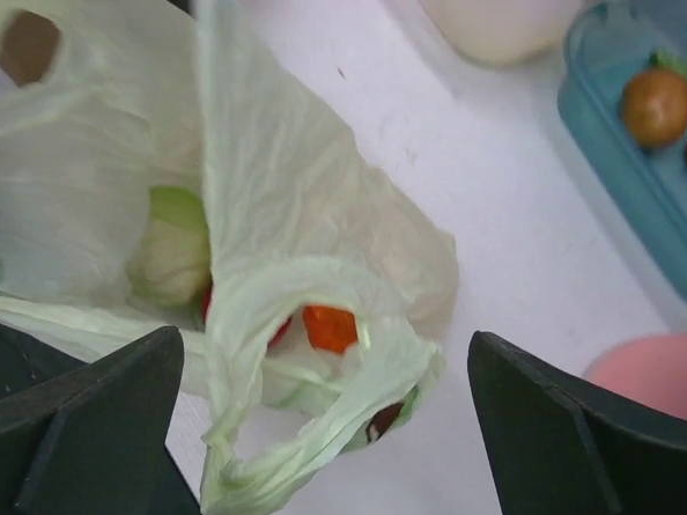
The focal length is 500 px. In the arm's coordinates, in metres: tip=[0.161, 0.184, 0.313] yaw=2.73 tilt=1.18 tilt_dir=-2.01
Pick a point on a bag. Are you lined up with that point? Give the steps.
Bag: pixel (29, 170)
Going straight down, the gripper lands at: (305, 404)
Gap right in the image ≈ -0.148 m
Gap up in the image ≈ 0.102 m
Image right, in the arm's axes = (cos(yaw), sin(yaw)) = (cos(2.73), sin(2.73)) = (-0.916, 0.400)
Image up, in the arm's axes = (-sin(yaw), cos(yaw)) = (-0.400, -0.916)
Move = gap right × image right + gap up × image up = -0.148 × (-0.916, 0.400) + 0.102 × (-0.400, -0.916) = (0.095, -0.153) m
New position = tip + move = (0.161, 0.184) + (0.095, -0.153) = (0.256, 0.031) m
Length of the move = √(0.095² + (-0.153)²) = 0.180 m
Lined up (within 0.02 m)? 0.180 ≥ 0.02, so no
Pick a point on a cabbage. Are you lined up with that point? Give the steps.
Cabbage: pixel (169, 272)
Going straight down, the gripper lands at: (305, 404)
Gap right in the image ≈ -0.108 m
Gap up in the image ≈ 0.093 m
Image right, in the arm's axes = (cos(yaw), sin(yaw)) = (cos(2.73), sin(2.73)) = (-0.916, 0.400)
Image up, in the arm's axes = (-sin(yaw), cos(yaw)) = (-0.400, -0.916)
Move = gap right × image right + gap up × image up = -0.108 × (-0.916, 0.400) + 0.093 × (-0.400, -0.916) = (0.062, -0.128) m
New position = tip + move = (0.161, 0.184) + (0.062, -0.128) = (0.223, 0.056) m
Length of the move = √(0.062² + (-0.128)²) = 0.142 m
Lined up (within 0.02 m)? 0.142 ≥ 0.02, so no
